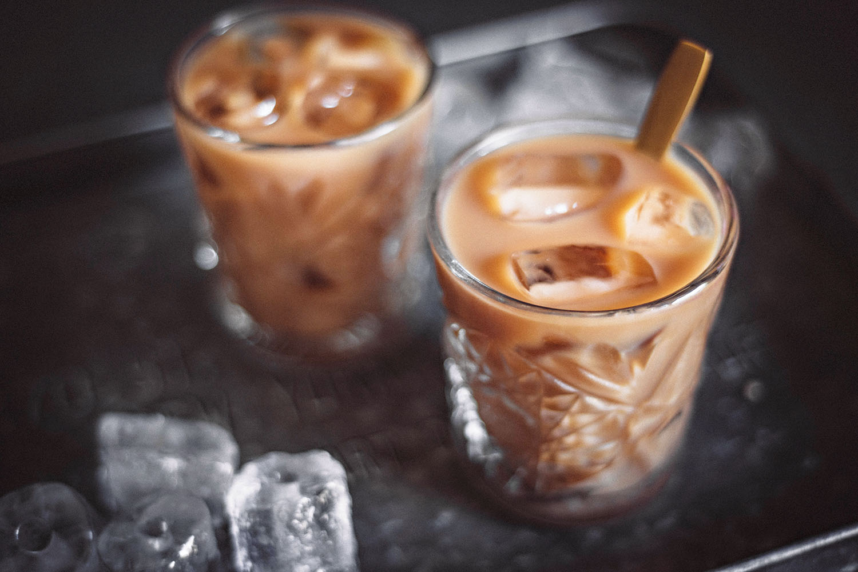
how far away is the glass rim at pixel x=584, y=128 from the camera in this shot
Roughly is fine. 16 in
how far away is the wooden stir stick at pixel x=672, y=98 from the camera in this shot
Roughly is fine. 15 in
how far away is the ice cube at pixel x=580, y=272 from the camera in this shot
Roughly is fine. 14 in
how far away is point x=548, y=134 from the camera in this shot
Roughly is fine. 16 in
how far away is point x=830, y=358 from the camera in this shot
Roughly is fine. 17 in
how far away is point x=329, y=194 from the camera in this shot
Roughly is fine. 16 in
